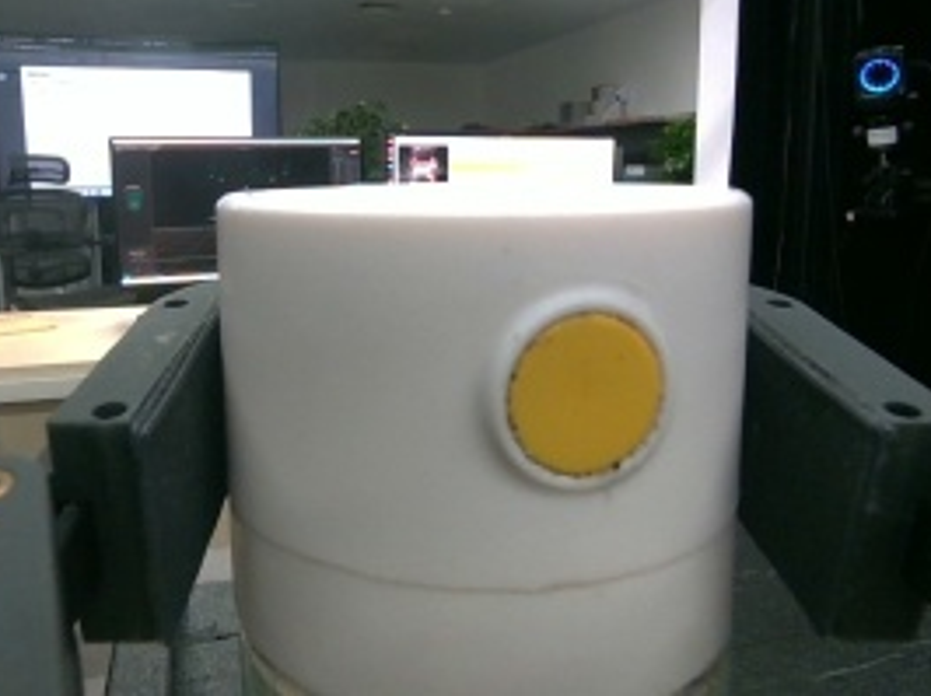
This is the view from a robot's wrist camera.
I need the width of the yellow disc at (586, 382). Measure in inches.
About 0.5 in
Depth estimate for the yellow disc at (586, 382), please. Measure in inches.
About 2.4 in
